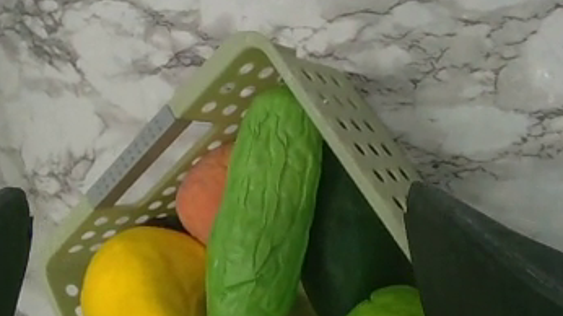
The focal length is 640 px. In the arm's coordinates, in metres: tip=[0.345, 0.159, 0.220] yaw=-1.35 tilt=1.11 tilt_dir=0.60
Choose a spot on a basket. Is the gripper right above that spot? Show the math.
Basket: pixel (360, 145)
Spot straight below the gripper: (482, 186)
Gap right in the picture: about -0.037 m
Gap up in the picture: about 0.019 m
Picture right, in the arm's axes = (cos(yaw), sin(yaw)) = (cos(-1.35), sin(-1.35)) = (0.219, -0.976)
Picture up, in the arm's axes = (-sin(yaw), cos(yaw)) = (0.976, 0.219)
Move = gap right * picture right + gap up * picture up = -0.037 * (0.219, -0.976) + 0.019 * (0.976, 0.219) = (0.010, 0.040) m
Target = tip + move = (0.345, 0.159) + (0.010, 0.040) = (0.355, 0.199) m
Length of the move = sqrt(0.010^2 + 0.040^2) = 0.041 m
Lined up (within 0.02 m)? 0.041 >= 0.02, so no
